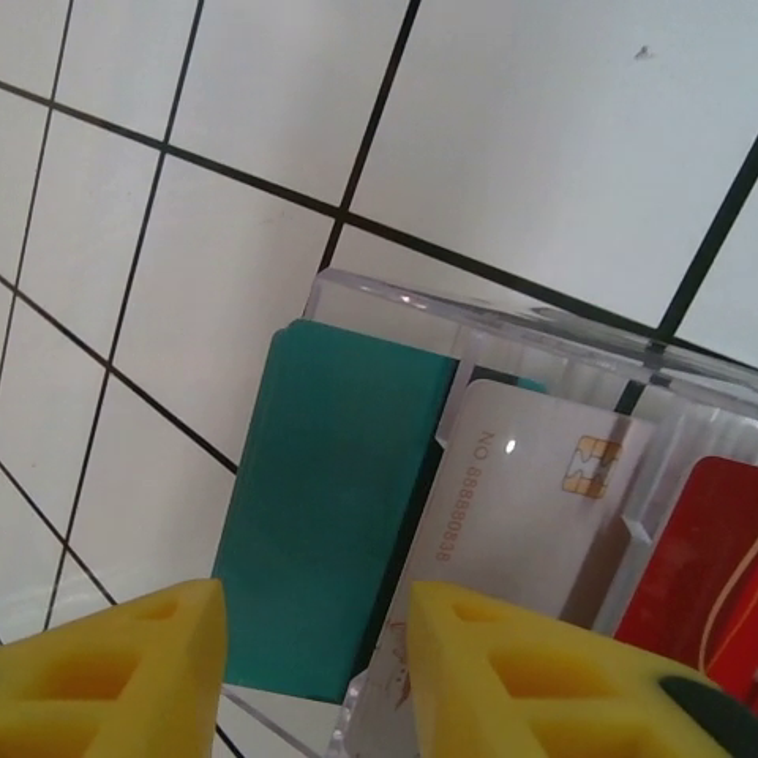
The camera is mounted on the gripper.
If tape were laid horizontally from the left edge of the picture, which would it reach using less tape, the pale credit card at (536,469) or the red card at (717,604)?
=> the pale credit card
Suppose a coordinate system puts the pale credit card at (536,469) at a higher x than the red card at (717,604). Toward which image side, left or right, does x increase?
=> left
